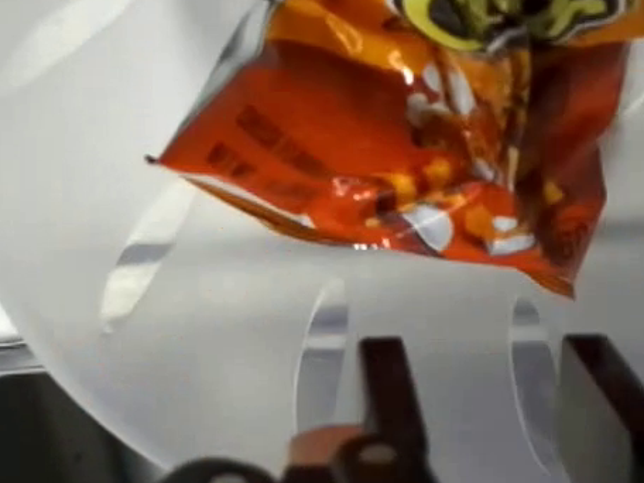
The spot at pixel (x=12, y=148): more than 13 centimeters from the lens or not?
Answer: yep
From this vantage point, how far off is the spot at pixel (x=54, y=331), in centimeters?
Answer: approximately 20 centimeters
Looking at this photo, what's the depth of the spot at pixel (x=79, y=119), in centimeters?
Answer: approximately 21 centimeters
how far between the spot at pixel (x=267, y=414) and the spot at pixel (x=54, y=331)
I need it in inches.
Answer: approximately 2 inches
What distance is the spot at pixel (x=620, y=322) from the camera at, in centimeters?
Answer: approximately 26 centimeters
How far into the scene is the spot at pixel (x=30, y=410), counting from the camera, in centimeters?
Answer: approximately 35 centimeters
